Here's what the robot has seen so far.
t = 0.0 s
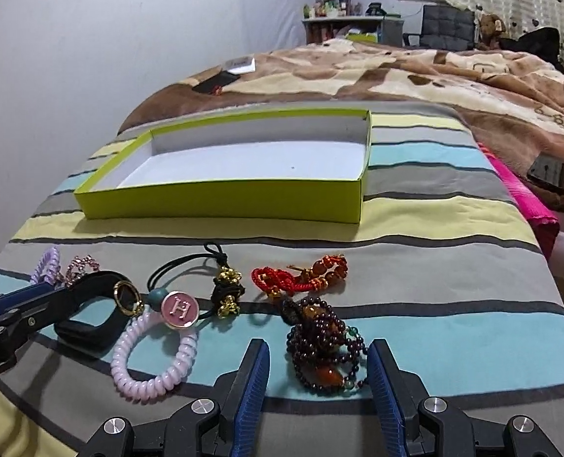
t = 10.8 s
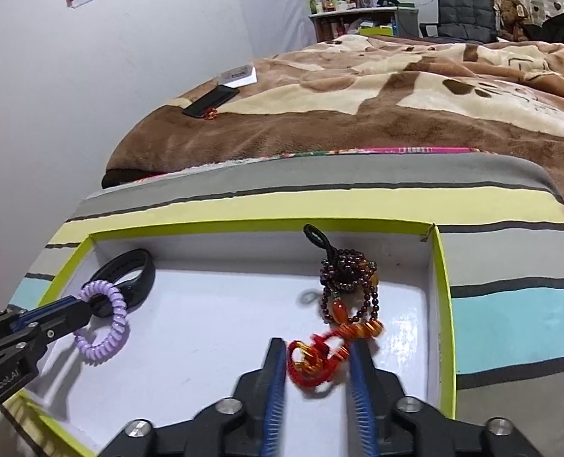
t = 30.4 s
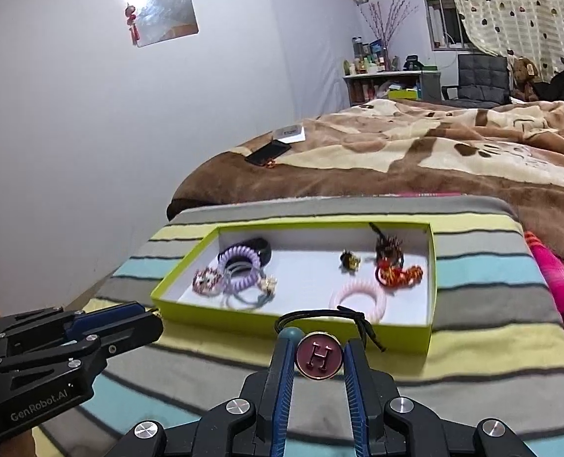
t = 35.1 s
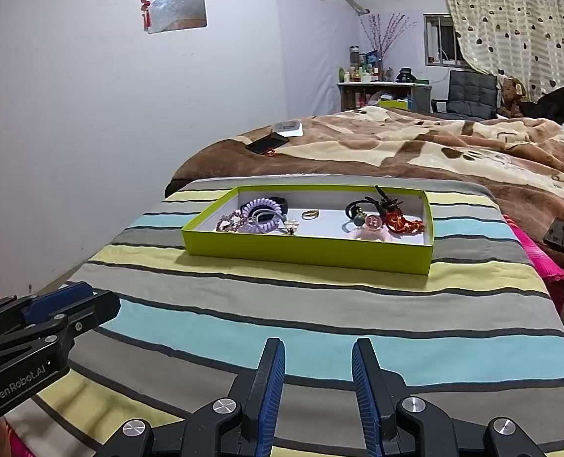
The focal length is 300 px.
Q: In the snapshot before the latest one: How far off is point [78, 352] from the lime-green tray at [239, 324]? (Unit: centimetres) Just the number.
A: 15.5
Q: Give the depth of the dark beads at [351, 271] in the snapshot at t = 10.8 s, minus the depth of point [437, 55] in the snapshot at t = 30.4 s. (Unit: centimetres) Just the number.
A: -194.7
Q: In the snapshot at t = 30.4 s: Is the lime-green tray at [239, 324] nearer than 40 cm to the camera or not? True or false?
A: True.
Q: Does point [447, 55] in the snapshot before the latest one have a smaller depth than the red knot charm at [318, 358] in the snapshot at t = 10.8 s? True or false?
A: False.
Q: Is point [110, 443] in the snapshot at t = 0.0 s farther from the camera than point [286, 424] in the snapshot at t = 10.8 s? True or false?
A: False.
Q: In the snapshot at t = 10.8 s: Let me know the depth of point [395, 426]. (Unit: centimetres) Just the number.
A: 6.3
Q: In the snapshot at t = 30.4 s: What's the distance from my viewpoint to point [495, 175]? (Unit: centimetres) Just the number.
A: 58.0
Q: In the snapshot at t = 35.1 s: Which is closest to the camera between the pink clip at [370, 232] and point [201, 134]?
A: pink clip at [370, 232]
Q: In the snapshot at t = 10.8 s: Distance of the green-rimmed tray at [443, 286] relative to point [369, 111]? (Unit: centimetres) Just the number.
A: 49.2
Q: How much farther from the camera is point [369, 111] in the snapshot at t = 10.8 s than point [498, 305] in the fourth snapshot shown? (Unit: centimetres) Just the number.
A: 32.1
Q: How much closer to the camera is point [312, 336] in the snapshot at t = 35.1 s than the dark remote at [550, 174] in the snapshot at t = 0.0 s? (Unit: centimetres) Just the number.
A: 13.5
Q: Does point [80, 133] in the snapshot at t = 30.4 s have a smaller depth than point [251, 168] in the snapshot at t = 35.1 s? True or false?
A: False.
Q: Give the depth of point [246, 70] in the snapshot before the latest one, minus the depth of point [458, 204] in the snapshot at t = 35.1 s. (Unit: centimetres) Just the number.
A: 139.5
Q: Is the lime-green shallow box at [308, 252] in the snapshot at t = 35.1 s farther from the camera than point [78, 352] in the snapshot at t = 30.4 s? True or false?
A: True.
